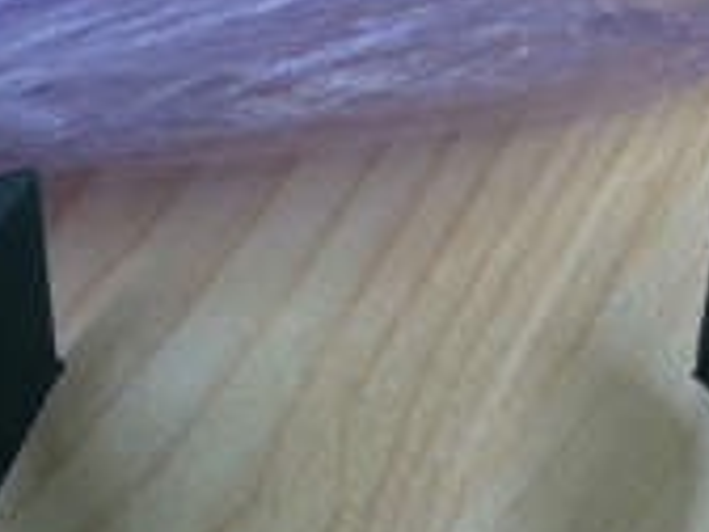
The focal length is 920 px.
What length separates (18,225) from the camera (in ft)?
0.278

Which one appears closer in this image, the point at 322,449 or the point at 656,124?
the point at 322,449

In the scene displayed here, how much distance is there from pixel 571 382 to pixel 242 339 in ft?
0.128

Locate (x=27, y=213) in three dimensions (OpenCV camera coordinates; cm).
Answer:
(-3.2, -0.5, 8.7)

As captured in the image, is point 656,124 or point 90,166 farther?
point 656,124

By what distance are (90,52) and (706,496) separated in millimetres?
87

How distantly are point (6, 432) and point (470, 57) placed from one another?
8.0 centimetres

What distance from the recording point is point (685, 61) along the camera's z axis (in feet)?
0.436

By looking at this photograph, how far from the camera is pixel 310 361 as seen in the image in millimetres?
108

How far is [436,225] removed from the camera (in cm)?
11.8

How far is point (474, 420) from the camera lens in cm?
10.7

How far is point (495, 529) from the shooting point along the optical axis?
0.102m

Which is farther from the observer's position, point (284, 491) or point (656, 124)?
point (656, 124)

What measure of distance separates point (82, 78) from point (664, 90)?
80mm

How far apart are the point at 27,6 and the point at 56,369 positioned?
4.4 centimetres

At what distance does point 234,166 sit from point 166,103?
0.012m

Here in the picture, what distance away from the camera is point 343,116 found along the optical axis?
0.122 meters

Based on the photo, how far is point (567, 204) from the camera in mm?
121

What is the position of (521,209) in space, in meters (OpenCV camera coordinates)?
(0.021, -0.008, 0.120)

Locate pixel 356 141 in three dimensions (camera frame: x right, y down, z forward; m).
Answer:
(0.000, -0.017, 0.122)

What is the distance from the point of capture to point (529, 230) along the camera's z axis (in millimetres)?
118
